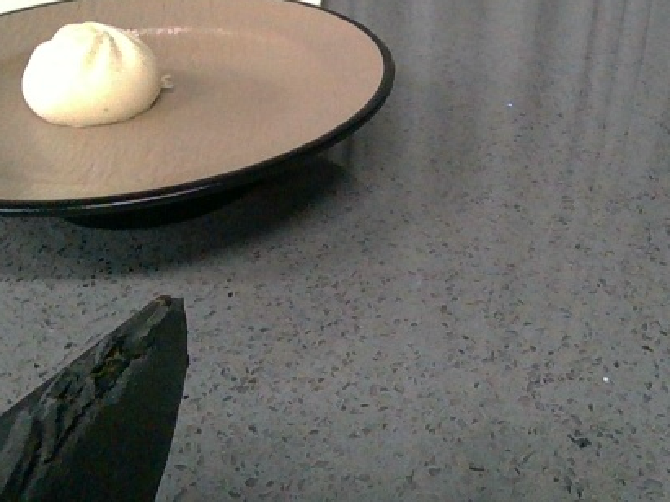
the small cream-white pleated steamed bun at [92, 74] - width ... 5.7 cm
